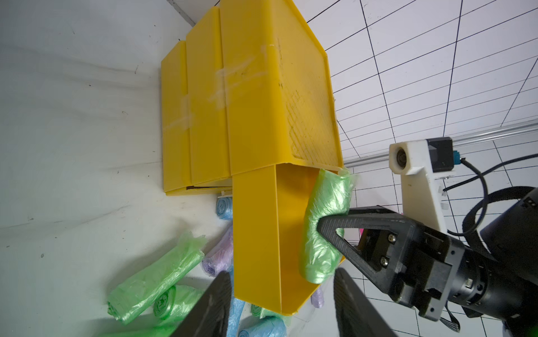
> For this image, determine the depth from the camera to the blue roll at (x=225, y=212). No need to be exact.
34 cm
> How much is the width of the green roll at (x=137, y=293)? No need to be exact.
4 cm
